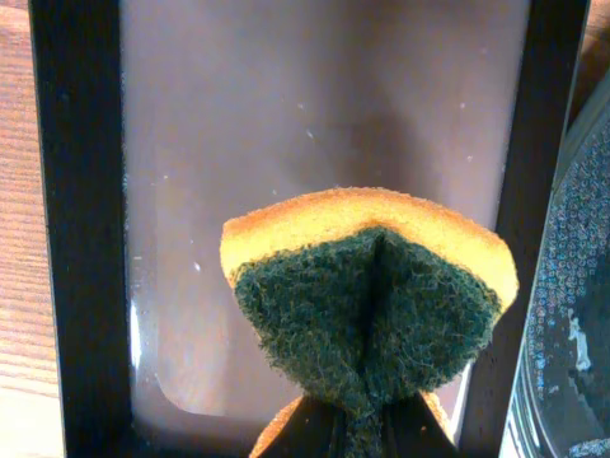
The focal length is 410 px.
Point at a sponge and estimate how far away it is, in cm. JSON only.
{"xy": [370, 277], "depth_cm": 7.7}
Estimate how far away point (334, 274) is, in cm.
7.4
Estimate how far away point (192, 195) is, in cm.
19.1
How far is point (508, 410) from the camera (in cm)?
16.7
